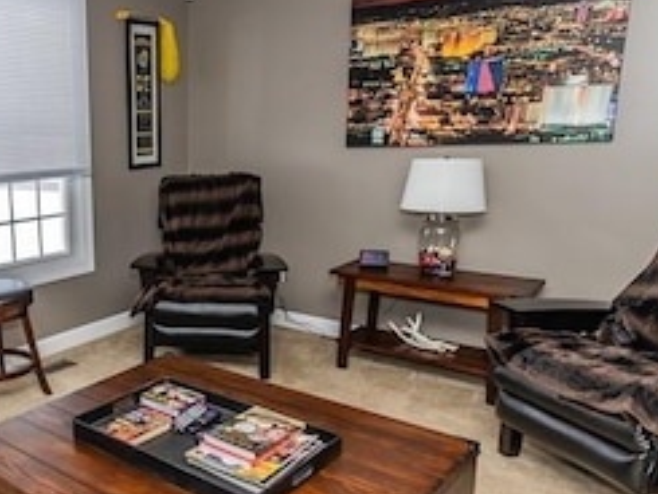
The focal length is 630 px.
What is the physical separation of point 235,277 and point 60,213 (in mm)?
1099

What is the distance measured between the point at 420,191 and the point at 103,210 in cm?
182

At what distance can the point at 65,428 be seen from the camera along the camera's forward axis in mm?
1596

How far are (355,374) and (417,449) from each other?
1783mm

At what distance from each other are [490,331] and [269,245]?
5.48 ft

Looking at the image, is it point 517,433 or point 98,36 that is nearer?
point 517,433

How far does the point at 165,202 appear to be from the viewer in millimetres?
3498

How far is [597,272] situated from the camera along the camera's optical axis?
3387 mm

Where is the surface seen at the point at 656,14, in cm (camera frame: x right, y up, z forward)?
(129, 97, 315)

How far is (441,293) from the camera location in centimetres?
319

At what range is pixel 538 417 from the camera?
2420mm

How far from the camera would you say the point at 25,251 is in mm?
3273

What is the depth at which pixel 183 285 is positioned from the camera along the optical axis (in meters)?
3.21

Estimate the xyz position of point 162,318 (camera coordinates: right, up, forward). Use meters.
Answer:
(-0.90, -0.38, 3.20)

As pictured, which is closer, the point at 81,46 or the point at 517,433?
the point at 517,433

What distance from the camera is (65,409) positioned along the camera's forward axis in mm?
1695

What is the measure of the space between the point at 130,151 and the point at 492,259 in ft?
7.10

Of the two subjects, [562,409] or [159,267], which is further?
[159,267]

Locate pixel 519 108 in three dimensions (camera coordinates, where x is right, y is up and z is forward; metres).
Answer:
(0.84, 0.65, 3.41)

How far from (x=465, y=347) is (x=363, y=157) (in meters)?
1.19

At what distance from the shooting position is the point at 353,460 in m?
1.60
